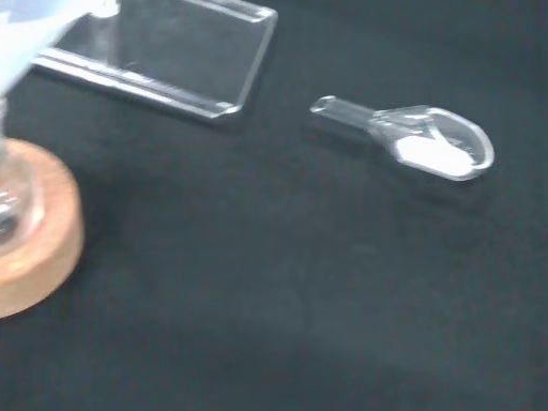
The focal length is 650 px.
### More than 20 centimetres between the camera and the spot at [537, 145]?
Yes

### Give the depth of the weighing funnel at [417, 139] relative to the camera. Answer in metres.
The depth is 0.389 metres.

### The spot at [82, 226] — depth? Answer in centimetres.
About 32.4 centimetres from the camera.

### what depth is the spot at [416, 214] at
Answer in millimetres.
About 361 millimetres.

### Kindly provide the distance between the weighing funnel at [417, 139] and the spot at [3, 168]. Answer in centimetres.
23.1 centimetres or so.

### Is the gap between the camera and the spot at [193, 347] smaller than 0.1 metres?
No

